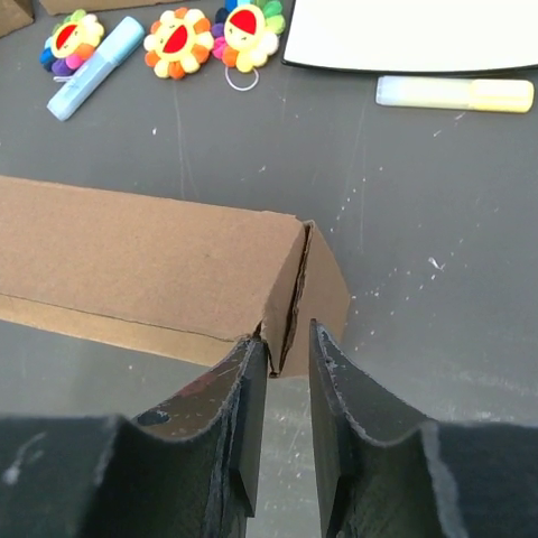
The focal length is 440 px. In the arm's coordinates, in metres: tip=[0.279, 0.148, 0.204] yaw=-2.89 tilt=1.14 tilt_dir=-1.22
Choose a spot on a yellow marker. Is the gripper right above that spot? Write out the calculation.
Yellow marker: pixel (484, 94)
Where the gripper would land: (304, 341)
Error right in the picture ≈ 0.115 m
Error up in the picture ≈ 0.198 m
Picture right, in the arm's axes = (cos(yaw), sin(yaw)) = (cos(-2.89), sin(-2.89)) = (-0.969, -0.249)
Picture up, in the arm's axes = (-sin(yaw), cos(yaw)) = (0.249, -0.969)
Move = error right × picture right + error up × picture up = 0.115 × (-0.969, -0.249) + 0.198 × (0.249, -0.969) = (-0.062, -0.220) m
New position = tip + move = (0.279, 0.148) + (-0.062, -0.220) = (0.217, -0.072) m
Length of the move = √((-0.062)² + (-0.220)²) = 0.229 m
Lined up (within 0.02 m)? 0.229 ≥ 0.02, so no
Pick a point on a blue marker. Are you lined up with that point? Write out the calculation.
Blue marker: pixel (118, 45)
Where the gripper would land: (304, 341)
Error right in the picture ≈ -0.200 m
Error up in the picture ≈ 0.290 m
Picture right, in the arm's axes = (cos(yaw), sin(yaw)) = (cos(-2.89), sin(-2.89)) = (-0.969, -0.249)
Picture up, in the arm's axes = (-sin(yaw), cos(yaw)) = (0.249, -0.969)
Move = error right × picture right + error up × picture up = -0.200 × (-0.969, -0.249) + 0.290 × (0.249, -0.969) = (0.266, -0.231) m
New position = tip + move = (0.279, 0.148) + (0.266, -0.231) = (0.545, -0.083) m
Length of the move = √(0.266² + (-0.231)²) = 0.352 m
Lined up (within 0.02 m)? 0.352 ≥ 0.02, so no
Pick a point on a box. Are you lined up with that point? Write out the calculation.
Box: pixel (176, 279)
Where the gripper would land: (304, 341)
Error right in the picture ≈ -0.043 m
Error up in the picture ≈ 0.020 m
Picture right, in the arm's axes = (cos(yaw), sin(yaw)) = (cos(-2.89), sin(-2.89)) = (-0.969, -0.249)
Picture up, in the arm's axes = (-sin(yaw), cos(yaw)) = (0.249, -0.969)
Move = error right × picture right + error up × picture up = -0.043 × (-0.969, -0.249) + 0.020 × (0.249, -0.969) = (0.047, -0.009) m
New position = tip + move = (0.279, 0.148) + (0.047, -0.009) = (0.326, 0.139) m
Length of the move = √(0.047² + (-0.009)²) = 0.048 m
Lined up (within 0.02 m)? 0.048 ≥ 0.02, so no
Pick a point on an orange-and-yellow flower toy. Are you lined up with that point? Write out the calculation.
Orange-and-yellow flower toy: pixel (178, 44)
Where the gripper would land: (304, 341)
Error right in the picture ≈ -0.137 m
Error up in the picture ≈ 0.278 m
Picture right, in the arm's axes = (cos(yaw), sin(yaw)) = (cos(-2.89), sin(-2.89)) = (-0.969, -0.249)
Picture up, in the arm's axes = (-sin(yaw), cos(yaw)) = (0.249, -0.969)
Move = error right × picture right + error up × picture up = -0.137 × (-0.969, -0.249) + 0.278 × (0.249, -0.969) = (0.202, -0.235) m
New position = tip + move = (0.279, 0.148) + (0.202, -0.235) = (0.481, -0.087) m
Length of the move = √(0.202² + (-0.235)²) = 0.310 m
Lined up (within 0.02 m)? 0.310 ≥ 0.02, so no
